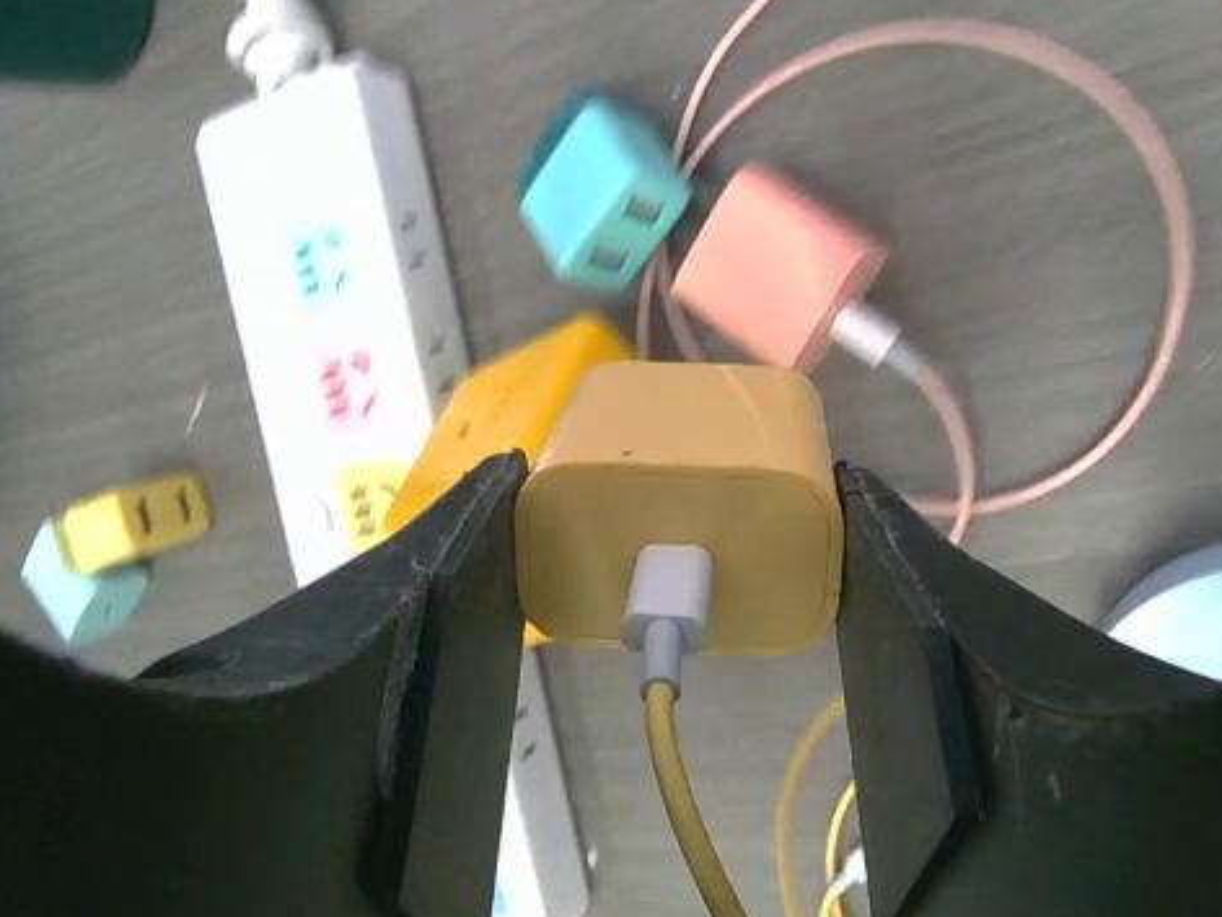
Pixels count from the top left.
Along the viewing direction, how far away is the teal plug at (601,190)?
27 centimeters.
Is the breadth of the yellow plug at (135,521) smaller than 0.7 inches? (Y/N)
N
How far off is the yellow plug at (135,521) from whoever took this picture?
Close to 39 centimeters.
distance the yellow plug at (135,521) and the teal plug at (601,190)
Roughly 25 centimeters.
